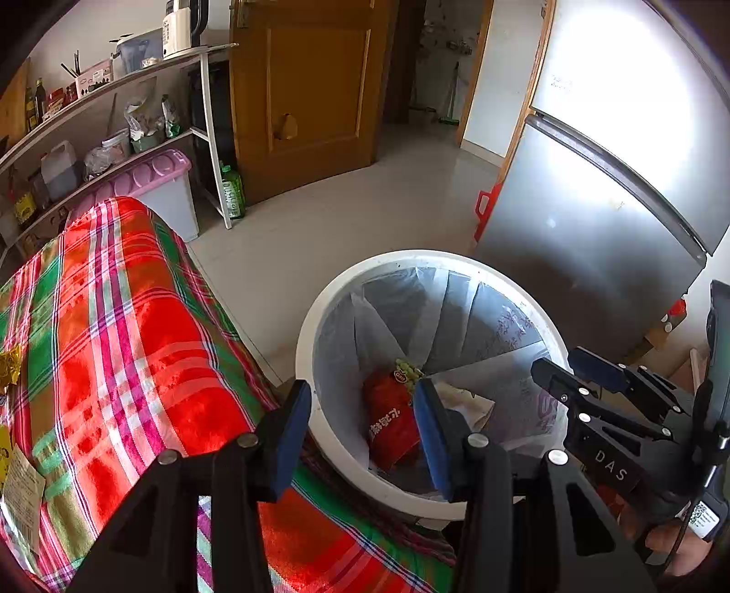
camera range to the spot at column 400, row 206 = 47.9 in
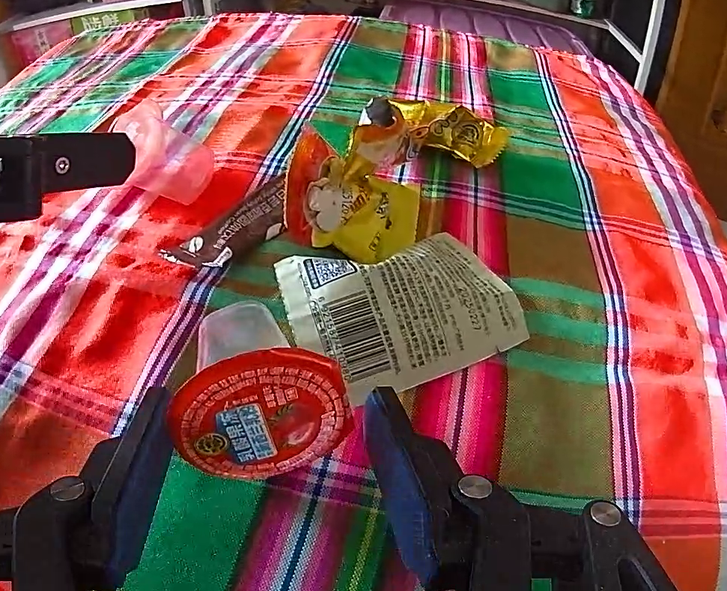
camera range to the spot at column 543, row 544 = 2.8 in
